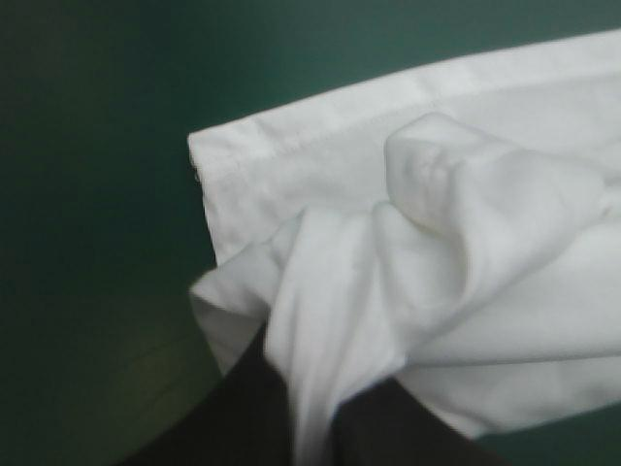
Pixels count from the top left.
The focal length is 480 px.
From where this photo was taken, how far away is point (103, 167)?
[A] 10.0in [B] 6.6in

A

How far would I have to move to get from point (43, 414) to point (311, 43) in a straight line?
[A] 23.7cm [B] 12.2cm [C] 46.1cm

A

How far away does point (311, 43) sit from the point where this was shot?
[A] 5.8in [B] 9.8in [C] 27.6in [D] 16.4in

B

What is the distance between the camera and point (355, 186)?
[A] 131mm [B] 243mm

B

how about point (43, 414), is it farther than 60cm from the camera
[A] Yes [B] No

B

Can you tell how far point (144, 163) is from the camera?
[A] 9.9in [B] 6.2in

A

